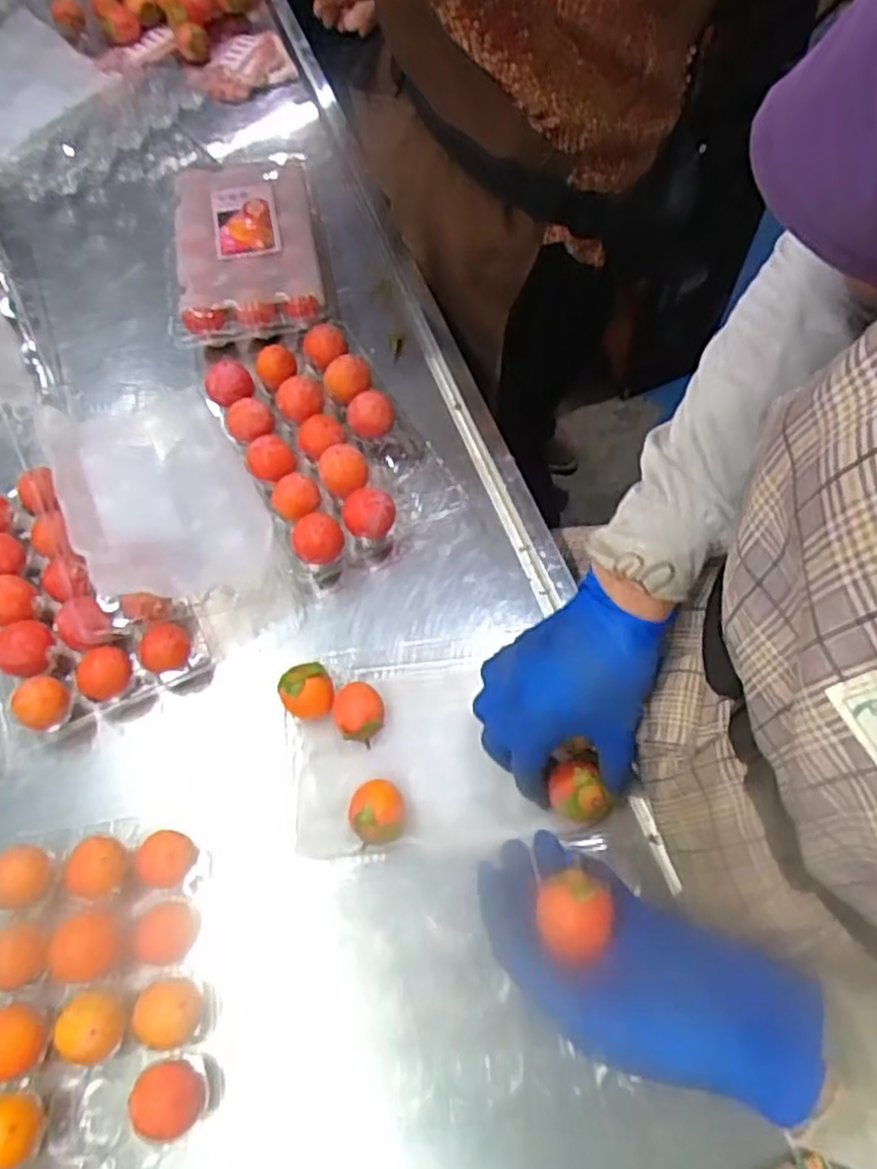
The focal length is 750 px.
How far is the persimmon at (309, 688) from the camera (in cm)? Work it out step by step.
Opposite edges: (307, 662), (306, 722)
Actual span ≈ 4.1 cm
Span in pixels = √((307 - 306)² + (722 - 662)²) = 60 px
Distance from the camera = focal length × actual span / span in pixels = 750 × 4.1 / 60 = 51.2 cm
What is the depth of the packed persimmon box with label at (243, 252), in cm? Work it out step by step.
Opposite edges: (255, 162), (254, 338)
Actual span ≈ 16.5 cm
Span in pixels = √((255 - 254)² + (338 - 162)²) = 176 px
Distance from the camera = focal length × actual span / span in pixels = 750 × 16.5 / 176 = 70.3 cm
